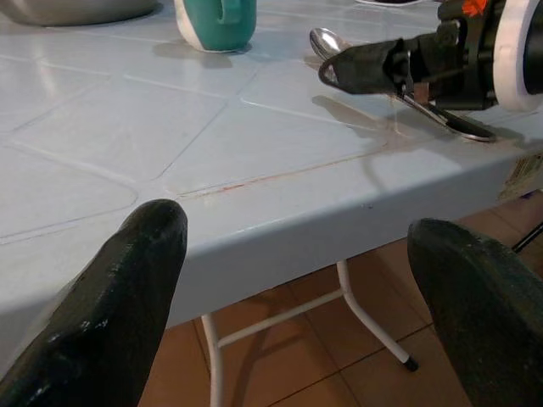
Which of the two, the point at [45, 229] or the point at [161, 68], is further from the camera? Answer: The point at [161, 68] lies farther out.
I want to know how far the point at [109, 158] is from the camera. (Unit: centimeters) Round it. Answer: The point at [109, 158] sits about 19 cm away.
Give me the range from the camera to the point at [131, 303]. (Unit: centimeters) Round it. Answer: The point at [131, 303] sits about 6 cm away.
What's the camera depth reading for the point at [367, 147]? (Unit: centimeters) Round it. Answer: Somewhere near 20 cm.
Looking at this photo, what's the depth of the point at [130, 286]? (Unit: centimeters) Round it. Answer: Looks like 6 cm.
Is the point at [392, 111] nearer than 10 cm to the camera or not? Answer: no
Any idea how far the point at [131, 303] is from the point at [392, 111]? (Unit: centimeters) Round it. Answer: I'd say 22 cm.
